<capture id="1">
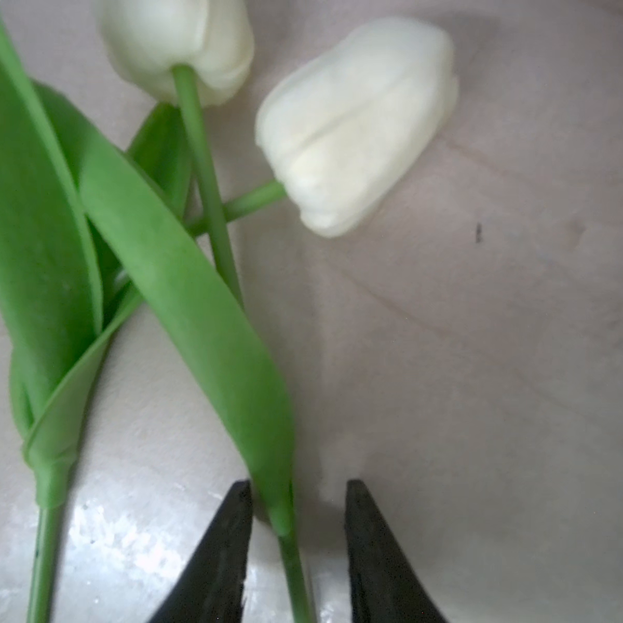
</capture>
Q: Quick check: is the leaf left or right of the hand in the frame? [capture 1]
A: left
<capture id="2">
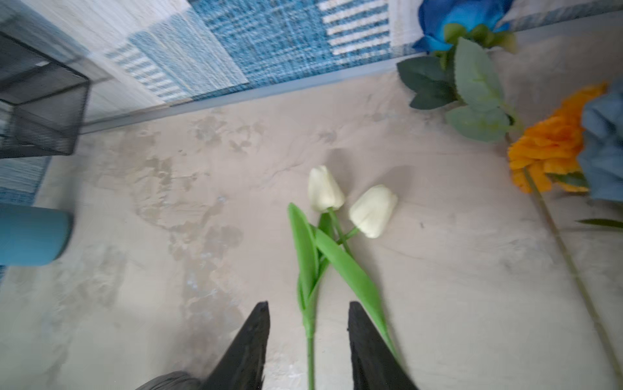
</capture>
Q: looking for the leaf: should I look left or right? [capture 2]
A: right
